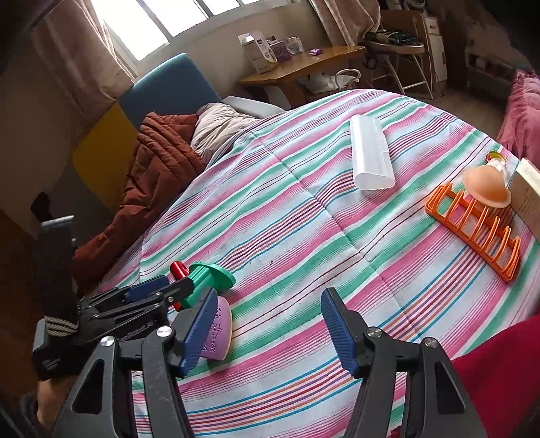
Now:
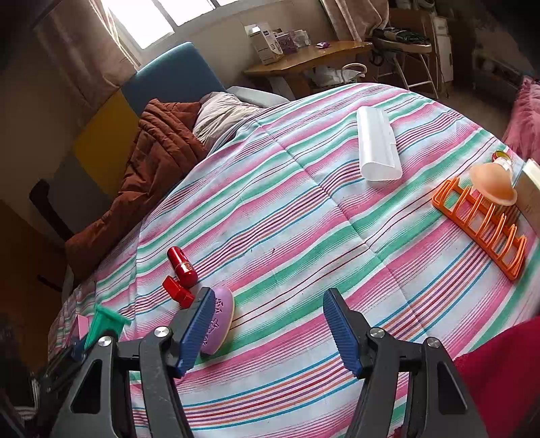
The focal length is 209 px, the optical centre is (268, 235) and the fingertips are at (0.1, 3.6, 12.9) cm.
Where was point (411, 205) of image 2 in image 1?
[404, 213]
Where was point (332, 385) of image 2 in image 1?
[329, 389]
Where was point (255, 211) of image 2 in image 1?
[253, 223]
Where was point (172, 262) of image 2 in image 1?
[175, 275]
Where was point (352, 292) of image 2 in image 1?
[347, 300]
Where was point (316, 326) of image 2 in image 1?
[313, 334]
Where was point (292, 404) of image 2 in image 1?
[291, 408]
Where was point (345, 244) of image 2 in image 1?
[339, 254]
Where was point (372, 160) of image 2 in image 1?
[365, 170]
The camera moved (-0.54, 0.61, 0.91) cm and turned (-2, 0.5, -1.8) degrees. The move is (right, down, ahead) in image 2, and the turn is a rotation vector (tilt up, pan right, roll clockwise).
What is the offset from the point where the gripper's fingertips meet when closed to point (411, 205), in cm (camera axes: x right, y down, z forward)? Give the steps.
In image 1: (404, 213)
Lens distortion: too large to triangulate
Estimated depth ≈ 18.4 cm
Right of the camera ≈ 15.4 cm
Down from the camera ≈ -3.3 cm
From the fingertips = (right, down, depth) − fingertips = (15.4, -3.3, 18.4) − (0.1, 3.6, 12.9) = (15.3, -6.9, 5.5) cm
Would closing now pinch that exact spot? no
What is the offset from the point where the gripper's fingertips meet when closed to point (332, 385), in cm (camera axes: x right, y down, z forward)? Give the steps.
In image 1: (329, 389)
Lens distortion: too large to triangulate
Estimated depth ≈ 13.2 cm
Right of the camera ≈ 5.2 cm
Down from the camera ≈ 12.2 cm
From the fingertips = (right, down, depth) − fingertips = (5.2, 12.2, 13.2) − (0.1, 3.6, 12.9) = (5.1, 8.6, 0.3) cm
Would closing now pinch that exact spot? no
